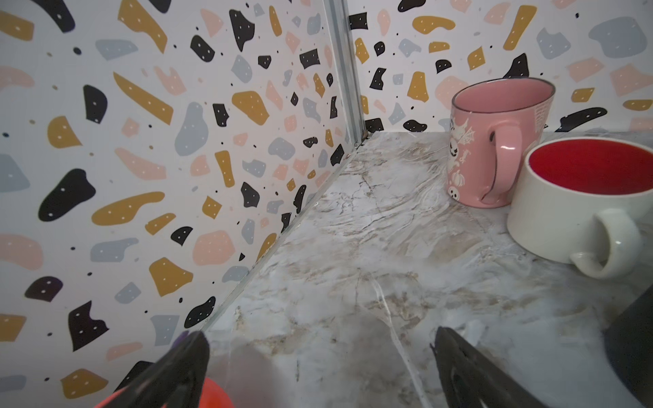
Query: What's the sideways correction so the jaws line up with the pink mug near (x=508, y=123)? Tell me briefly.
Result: 17.1 centimeters right, roughly.
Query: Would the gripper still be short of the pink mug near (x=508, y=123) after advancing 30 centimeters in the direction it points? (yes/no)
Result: No
